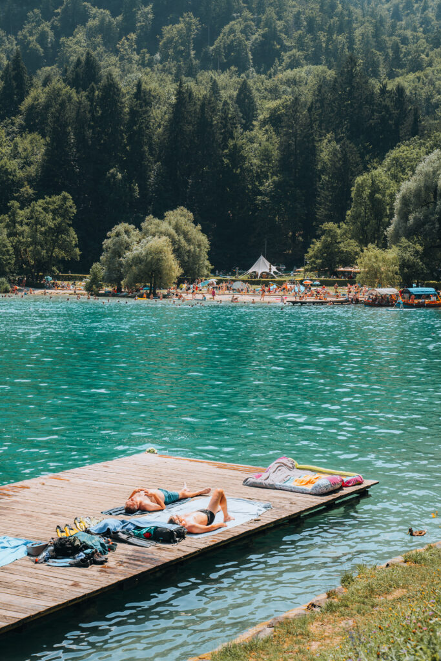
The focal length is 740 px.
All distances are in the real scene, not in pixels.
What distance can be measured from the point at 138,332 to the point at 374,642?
47.0 meters

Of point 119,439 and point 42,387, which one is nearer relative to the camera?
point 119,439

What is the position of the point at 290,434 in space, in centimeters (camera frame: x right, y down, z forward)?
(198, 294, 2103)

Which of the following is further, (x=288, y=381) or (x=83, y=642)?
(x=288, y=381)

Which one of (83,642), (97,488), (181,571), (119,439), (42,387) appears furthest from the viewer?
(42,387)

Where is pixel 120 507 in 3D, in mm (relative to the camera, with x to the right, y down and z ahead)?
(-1699, 2998, 12570)

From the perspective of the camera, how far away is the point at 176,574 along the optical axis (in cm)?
1096

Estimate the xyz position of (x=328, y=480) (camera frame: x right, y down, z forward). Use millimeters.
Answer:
(2049, 2853, 14070)

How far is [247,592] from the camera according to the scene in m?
10.4

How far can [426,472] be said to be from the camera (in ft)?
54.7

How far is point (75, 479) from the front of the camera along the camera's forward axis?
48.0 feet

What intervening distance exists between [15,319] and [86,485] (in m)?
50.5

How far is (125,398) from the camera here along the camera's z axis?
2702 cm

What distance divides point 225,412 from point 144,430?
11.7 feet

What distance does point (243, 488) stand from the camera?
14.1m

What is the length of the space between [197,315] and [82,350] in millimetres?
26771

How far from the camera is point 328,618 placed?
339 inches

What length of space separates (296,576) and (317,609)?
2.00 m

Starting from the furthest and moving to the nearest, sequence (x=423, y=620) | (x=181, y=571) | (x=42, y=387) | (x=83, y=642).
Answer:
(x=42, y=387), (x=181, y=571), (x=83, y=642), (x=423, y=620)

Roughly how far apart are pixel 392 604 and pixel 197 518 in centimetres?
394

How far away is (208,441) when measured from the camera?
2019 centimetres

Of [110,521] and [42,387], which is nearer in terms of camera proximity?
[110,521]

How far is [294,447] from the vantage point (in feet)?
63.7
